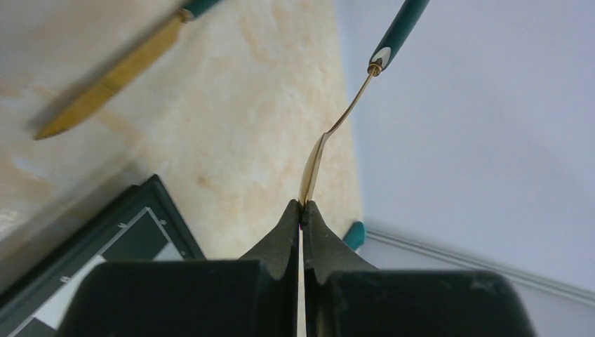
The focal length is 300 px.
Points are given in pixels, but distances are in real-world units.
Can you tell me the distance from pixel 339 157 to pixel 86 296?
57.8 cm

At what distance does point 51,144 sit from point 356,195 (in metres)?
0.702

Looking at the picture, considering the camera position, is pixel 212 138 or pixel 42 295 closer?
pixel 42 295

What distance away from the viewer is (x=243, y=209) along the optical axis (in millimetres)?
324

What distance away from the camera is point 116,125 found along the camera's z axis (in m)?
0.178

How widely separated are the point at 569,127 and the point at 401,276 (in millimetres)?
604

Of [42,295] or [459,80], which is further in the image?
[459,80]

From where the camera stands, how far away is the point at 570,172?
0.547 m

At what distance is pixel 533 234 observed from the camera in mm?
754

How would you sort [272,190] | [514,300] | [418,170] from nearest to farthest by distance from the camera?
[514,300] → [272,190] → [418,170]

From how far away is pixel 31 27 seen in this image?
0.134 meters

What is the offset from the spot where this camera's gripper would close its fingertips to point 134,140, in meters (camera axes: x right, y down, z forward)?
(-0.106, -0.037, 0.041)

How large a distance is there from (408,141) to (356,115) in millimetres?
125

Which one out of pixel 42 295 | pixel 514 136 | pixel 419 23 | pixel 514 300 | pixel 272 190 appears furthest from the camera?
pixel 514 136

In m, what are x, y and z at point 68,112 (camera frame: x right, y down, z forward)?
(-0.119, -0.028, 0.152)

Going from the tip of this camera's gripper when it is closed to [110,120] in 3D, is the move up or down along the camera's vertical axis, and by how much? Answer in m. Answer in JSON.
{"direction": "up", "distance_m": 0.047}

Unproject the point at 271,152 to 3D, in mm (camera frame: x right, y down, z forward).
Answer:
(-36, -18, 354)

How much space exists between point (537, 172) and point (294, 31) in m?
0.542

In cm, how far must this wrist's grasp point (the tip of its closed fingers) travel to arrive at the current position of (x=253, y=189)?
19.2

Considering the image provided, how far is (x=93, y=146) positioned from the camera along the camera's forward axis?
16.8cm

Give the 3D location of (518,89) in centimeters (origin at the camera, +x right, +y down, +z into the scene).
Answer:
(32.3, -11.8, 44.8)

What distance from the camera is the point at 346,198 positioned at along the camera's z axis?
0.718m

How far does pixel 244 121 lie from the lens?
0.956 ft

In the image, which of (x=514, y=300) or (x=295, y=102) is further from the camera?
(x=295, y=102)

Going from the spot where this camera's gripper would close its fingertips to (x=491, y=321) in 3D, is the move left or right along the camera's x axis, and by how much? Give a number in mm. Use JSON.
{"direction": "right", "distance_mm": 19}

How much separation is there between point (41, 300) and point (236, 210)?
0.591 ft

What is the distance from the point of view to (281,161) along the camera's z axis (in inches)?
14.88
